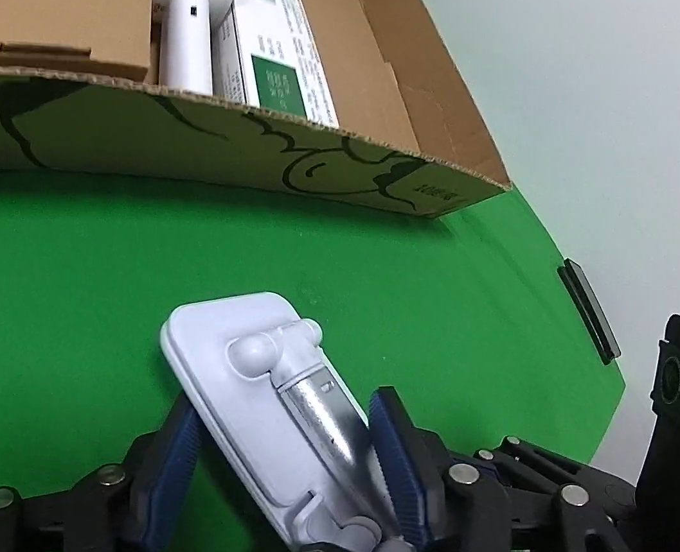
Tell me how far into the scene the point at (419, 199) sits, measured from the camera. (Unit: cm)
27.2 cm
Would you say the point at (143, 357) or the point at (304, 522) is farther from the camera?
the point at (143, 357)
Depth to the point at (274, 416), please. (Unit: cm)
11.0 cm
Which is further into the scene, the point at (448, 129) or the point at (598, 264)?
the point at (598, 264)
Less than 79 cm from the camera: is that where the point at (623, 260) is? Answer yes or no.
yes
